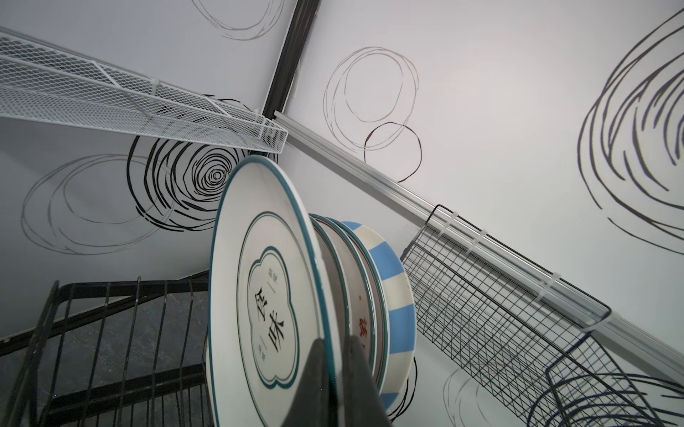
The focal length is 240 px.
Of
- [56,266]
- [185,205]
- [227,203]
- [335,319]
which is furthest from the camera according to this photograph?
[185,205]

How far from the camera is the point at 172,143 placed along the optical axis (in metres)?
0.446

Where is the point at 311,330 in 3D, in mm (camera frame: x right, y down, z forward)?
(-12, 59, 127)

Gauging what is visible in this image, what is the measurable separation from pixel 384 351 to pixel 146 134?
1.178 ft

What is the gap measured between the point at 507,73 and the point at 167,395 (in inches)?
28.70

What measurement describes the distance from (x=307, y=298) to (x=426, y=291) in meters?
0.399

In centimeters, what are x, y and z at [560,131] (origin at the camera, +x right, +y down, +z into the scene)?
(33.8, -11.3, 35.6)

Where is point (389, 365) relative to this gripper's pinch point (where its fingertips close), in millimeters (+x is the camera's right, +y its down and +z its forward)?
(49, 74, 113)

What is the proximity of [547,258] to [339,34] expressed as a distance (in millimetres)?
549

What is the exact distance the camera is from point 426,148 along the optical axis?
17.75 inches

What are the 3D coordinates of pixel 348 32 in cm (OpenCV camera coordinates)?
(3.0, -35.1, 49.8)

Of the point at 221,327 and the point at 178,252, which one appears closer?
the point at 221,327

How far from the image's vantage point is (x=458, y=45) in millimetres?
408

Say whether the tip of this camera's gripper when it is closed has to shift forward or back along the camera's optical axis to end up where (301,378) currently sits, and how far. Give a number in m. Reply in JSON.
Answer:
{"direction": "back", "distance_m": 0.023}

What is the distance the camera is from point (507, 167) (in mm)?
392

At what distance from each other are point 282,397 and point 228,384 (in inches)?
2.90

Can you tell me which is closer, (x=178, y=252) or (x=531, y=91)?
(x=531, y=91)

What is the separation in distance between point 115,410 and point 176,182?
355 millimetres

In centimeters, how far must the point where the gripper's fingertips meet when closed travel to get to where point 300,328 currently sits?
4.7

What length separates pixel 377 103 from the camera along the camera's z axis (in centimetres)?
48.8

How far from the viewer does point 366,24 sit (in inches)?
18.90

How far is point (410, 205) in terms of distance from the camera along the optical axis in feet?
1.434

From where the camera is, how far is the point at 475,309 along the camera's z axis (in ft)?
1.375

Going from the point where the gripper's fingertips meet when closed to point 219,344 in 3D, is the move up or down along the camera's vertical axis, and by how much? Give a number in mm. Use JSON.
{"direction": "down", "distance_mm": 58}

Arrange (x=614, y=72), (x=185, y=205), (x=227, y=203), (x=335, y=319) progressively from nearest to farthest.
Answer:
(x=335, y=319) < (x=227, y=203) < (x=614, y=72) < (x=185, y=205)

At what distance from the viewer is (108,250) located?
0.450m

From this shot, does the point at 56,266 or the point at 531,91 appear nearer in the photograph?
the point at 531,91
